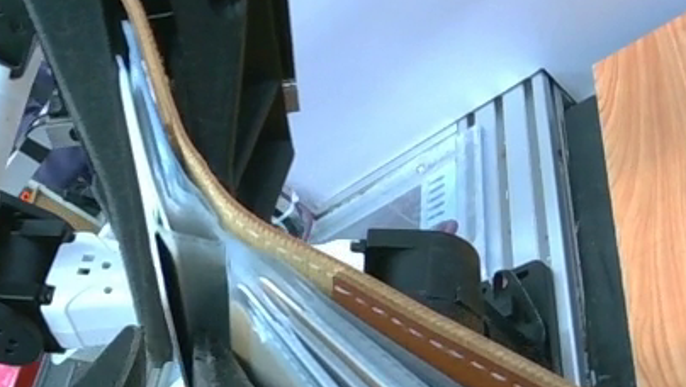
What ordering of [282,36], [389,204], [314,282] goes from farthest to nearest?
[389,204]
[282,36]
[314,282]

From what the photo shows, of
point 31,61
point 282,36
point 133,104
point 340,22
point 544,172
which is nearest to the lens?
point 133,104

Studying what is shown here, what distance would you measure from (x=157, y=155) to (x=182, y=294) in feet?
0.10

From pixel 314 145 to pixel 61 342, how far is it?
1.309 feet

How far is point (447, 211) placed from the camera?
669 mm

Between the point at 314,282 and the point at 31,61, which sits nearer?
the point at 314,282

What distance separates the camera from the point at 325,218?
0.82 m

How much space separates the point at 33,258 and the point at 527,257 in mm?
354

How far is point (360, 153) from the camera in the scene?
779 millimetres

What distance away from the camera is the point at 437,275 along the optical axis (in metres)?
0.42

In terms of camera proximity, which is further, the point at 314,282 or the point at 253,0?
the point at 253,0

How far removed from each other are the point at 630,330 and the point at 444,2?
311 mm

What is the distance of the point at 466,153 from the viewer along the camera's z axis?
0.70 metres

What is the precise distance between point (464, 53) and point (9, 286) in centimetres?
44.4

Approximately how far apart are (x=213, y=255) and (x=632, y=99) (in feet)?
1.71

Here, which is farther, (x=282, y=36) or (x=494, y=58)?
(x=494, y=58)

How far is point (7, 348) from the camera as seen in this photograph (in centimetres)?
42.5

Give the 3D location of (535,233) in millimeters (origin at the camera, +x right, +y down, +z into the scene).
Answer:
(140, 31, 580)

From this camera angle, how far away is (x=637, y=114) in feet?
1.90

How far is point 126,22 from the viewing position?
0.525ft

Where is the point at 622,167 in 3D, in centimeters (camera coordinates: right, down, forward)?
(19.1, -1.7, 56.0)

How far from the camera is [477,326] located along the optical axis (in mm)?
416

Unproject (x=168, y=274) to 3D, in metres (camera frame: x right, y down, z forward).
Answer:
(-0.036, 0.017, 0.148)
